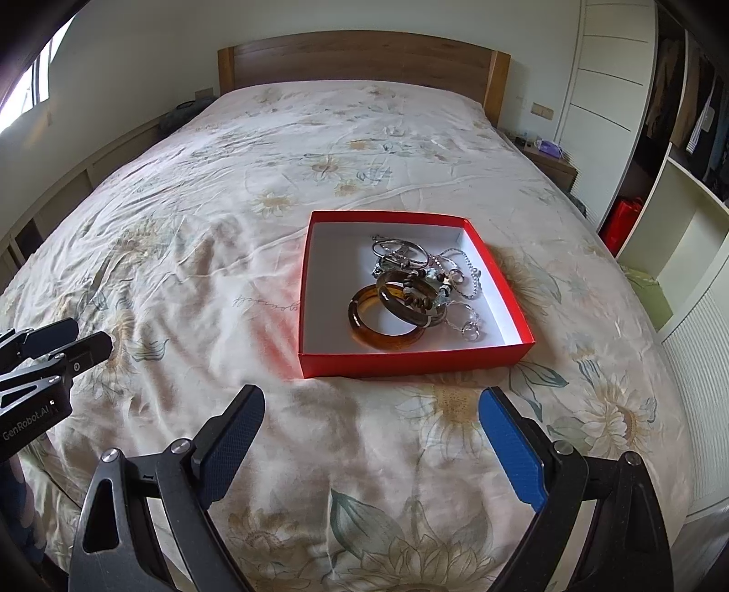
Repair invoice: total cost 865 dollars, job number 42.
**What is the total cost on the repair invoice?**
865 dollars

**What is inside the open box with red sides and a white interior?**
Bangles and other jewelry are inside the box.

**From this vantage point, how far off is the bed at 191,219?**
Somewhere near 0.396m.

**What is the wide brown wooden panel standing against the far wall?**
It is a headboard.

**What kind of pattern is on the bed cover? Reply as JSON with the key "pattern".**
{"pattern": "floral"}

